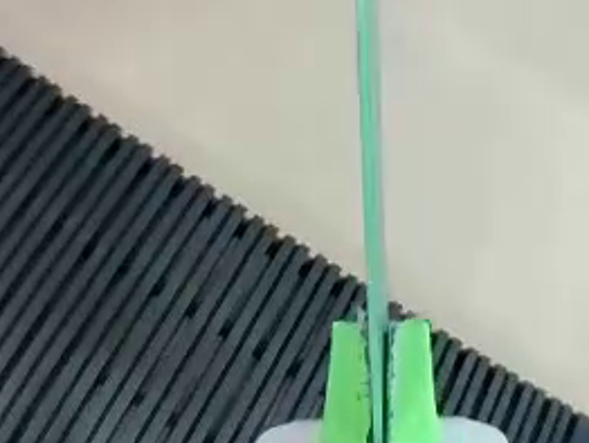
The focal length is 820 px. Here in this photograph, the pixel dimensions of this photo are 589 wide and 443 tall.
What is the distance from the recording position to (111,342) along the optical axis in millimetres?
316

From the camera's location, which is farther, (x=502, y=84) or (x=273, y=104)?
(x=502, y=84)

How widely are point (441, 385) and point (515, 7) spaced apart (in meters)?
0.23

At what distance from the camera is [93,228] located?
327 mm

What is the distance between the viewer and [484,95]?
1.399ft

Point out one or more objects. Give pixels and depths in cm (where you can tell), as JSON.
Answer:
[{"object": "PCB", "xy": [367, 97]}, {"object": "slotted rack", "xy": [7, 300], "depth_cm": 31.4}]

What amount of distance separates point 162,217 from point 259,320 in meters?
0.06

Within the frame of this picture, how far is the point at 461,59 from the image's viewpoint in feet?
1.41

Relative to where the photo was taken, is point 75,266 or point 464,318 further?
point 464,318

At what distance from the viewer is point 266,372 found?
0.33 metres

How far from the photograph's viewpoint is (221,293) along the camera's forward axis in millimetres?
335

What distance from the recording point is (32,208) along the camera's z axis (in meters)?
0.32

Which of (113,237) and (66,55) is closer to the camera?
(113,237)

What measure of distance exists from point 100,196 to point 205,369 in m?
0.08

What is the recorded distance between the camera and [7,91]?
334 millimetres

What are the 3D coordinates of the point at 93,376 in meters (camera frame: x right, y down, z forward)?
(-0.079, 0.061, 0.310)

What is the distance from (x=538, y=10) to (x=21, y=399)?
0.35 meters

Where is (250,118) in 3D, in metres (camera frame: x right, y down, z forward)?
(-0.021, -0.049, 0.385)
